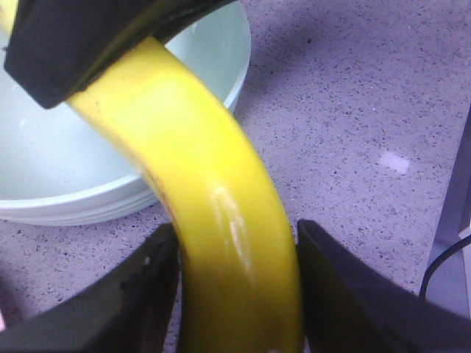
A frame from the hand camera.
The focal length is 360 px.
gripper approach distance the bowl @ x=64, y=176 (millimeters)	129
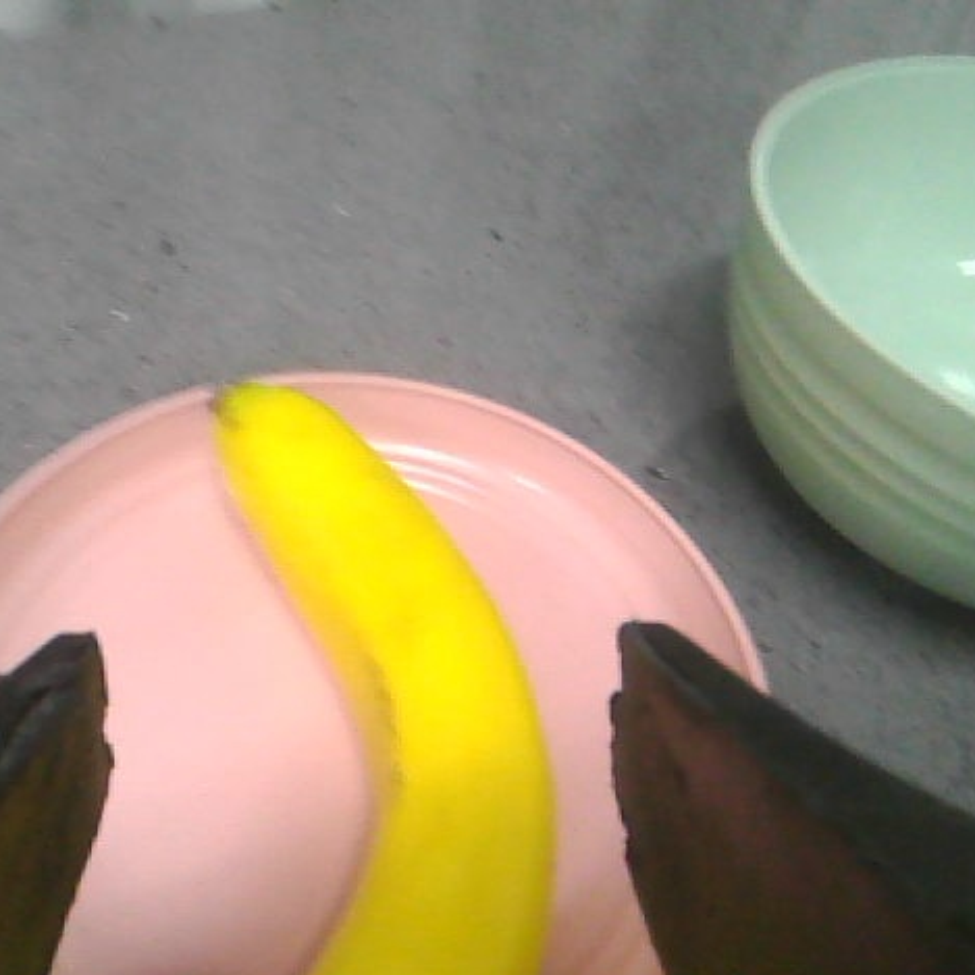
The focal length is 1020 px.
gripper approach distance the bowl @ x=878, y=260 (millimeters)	258
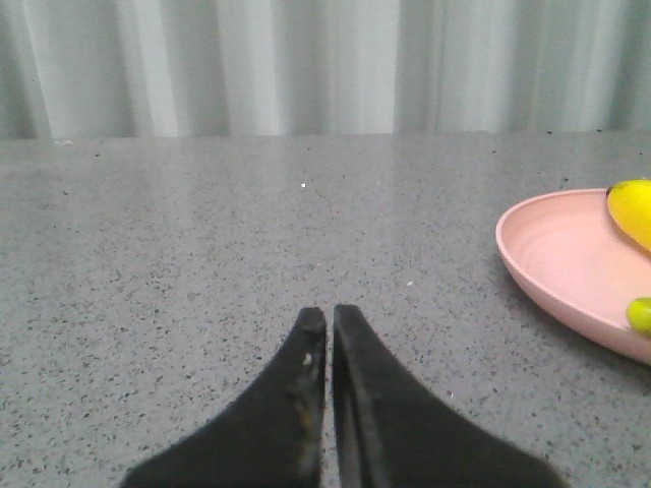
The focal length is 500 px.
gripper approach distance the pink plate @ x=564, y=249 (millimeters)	216
